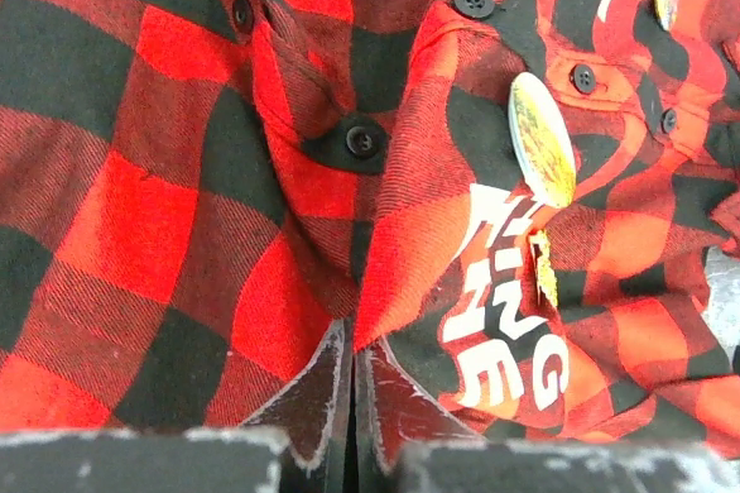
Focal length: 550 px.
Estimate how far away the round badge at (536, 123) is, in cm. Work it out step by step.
Real span ≈ 4.0 cm
Opposite edges: (524, 72), (558, 208)
Span in the image = √((558 - 524)² + (208 - 72)²) = 140 px
Depth = focal length × real span / span in the image = 550 × 4.0 / 140 = 15.7 cm
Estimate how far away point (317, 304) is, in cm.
20.4
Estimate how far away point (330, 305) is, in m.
0.205
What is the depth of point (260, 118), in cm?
20.3
